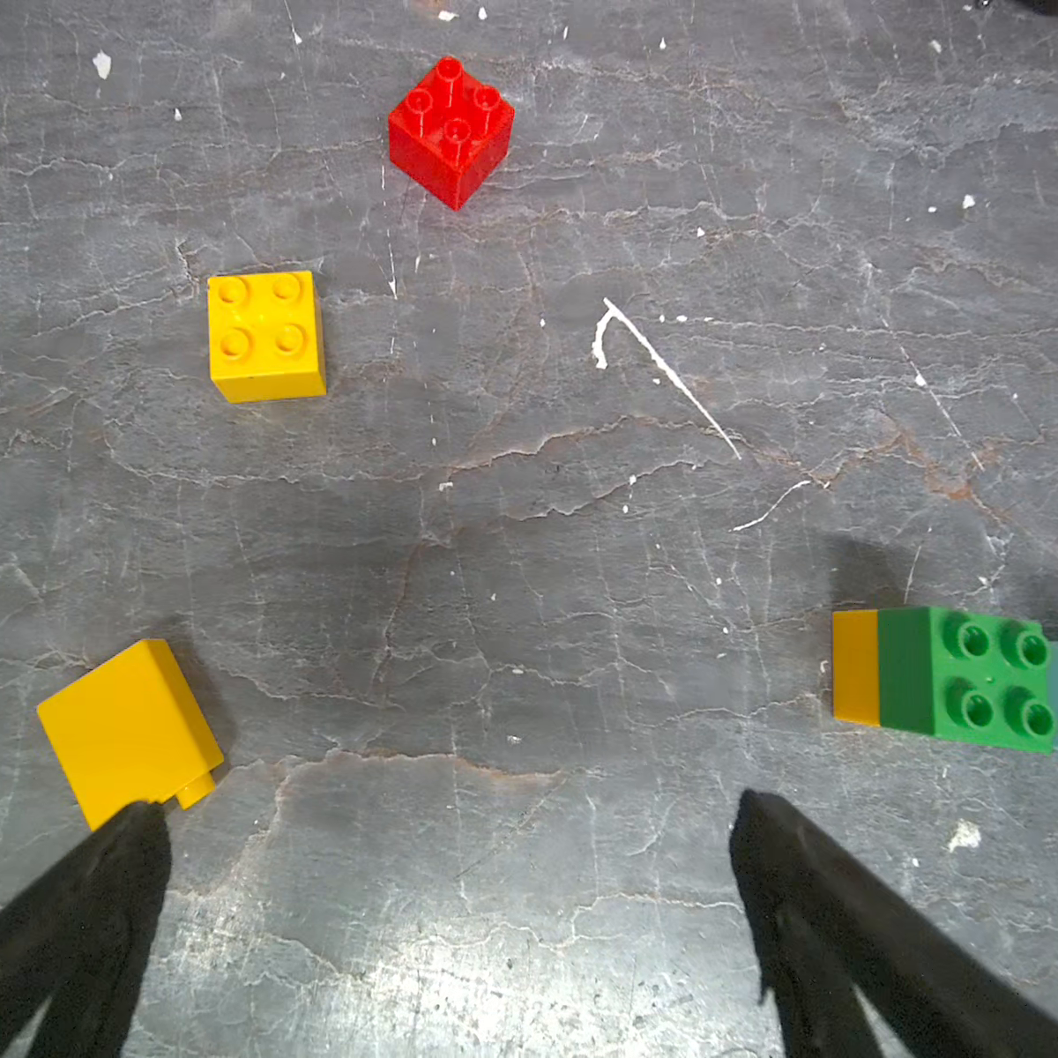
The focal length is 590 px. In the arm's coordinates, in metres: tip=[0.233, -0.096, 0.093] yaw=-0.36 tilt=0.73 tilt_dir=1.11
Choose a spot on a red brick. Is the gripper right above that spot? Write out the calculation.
Red brick: pixel (450, 130)
Where the gripper would land: (427, 763)
Error right in the picture ≈ 0.006 m
Error up in the picture ≈ 0.186 m
Picture right, in the arm's axes = (cos(yaw), sin(yaw)) = (cos(-0.36), sin(-0.36)) = (0.936, -0.352)
Picture up, in the arm's axes = (-sin(yaw), cos(yaw)) = (0.352, 0.936)
Move = error right × picture right + error up × picture up = 0.006 × (0.936, -0.352) + 0.186 × (0.352, 0.936) = (0.071, 0.172) m
New position = tip + move = (0.233, -0.096) + (0.071, 0.172) = (0.304, 0.076) m
Length of the move = √(0.071² + 0.172²) = 0.186 m
Lined up (within 0.02 m)? 0.186 ≥ 0.02, so no
